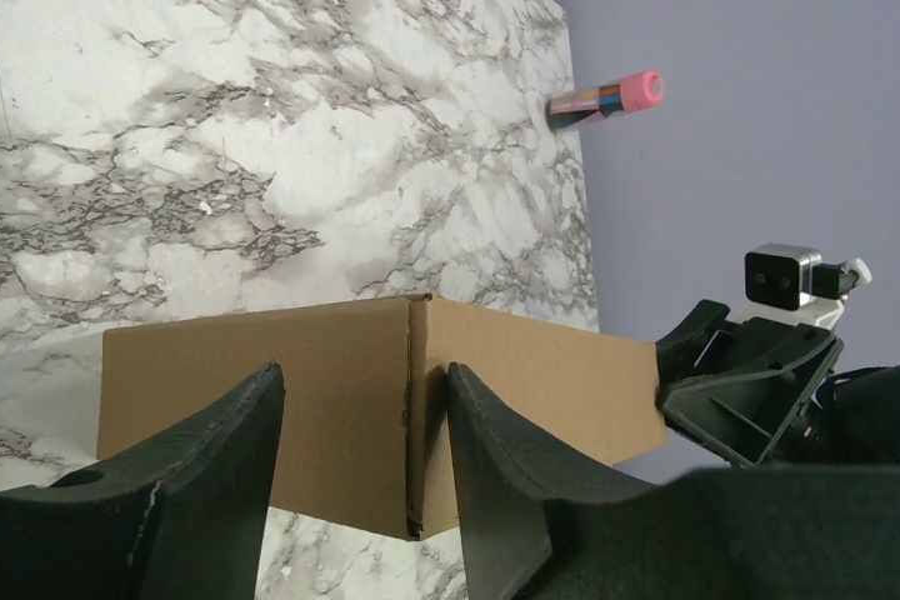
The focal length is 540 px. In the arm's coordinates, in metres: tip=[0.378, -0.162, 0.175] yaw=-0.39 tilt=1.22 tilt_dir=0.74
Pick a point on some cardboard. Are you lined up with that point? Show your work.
Cardboard: at (361, 353)
Spot straight below the gripper: (340, 375)
Offset right in the picture ≈ 0.004 m
Offset up in the picture ≈ 0.006 m
Picture right, in the arm's axes = (cos(yaw), sin(yaw)) = (cos(-0.39), sin(-0.39)) = (0.925, -0.380)
Picture up, in the arm's axes = (-sin(yaw), cos(yaw)) = (0.380, 0.925)
Move = offset right × picture right + offset up × picture up = 0.004 × (0.925, -0.380) + 0.006 × (0.380, 0.925) = (0.006, 0.004) m
Target = tip + move = (0.378, -0.162) + (0.006, 0.004) = (0.384, -0.158) m
Distance to move = √(0.006² + 0.004²) = 0.007 m
Lined up (within 0.02 m)? 0.007 < 0.02, so yes
